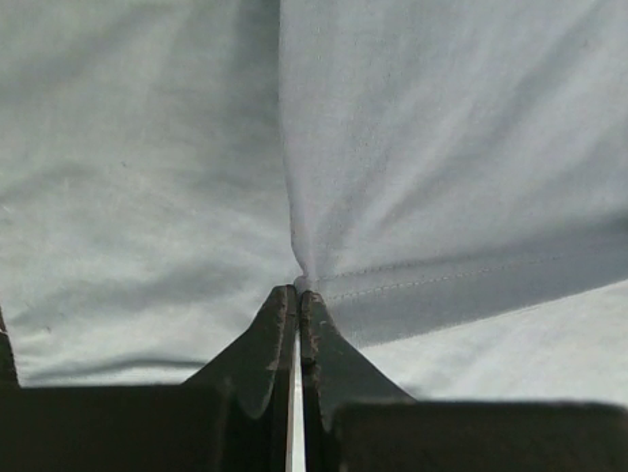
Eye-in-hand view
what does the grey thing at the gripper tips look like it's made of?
It looks like thin woven fabric with a stitched hem.
distance from pixel column 230, row 153 to pixel column 101, row 192? Give it in cm. Leave out the unit.
4.8
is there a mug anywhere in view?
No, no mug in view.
how far is it pixel column 70, row 279 to the cloth at column 481, row 112
Give it in cm. Leave out the unit.
16.5
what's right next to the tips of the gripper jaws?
The corner of the grey fabric.
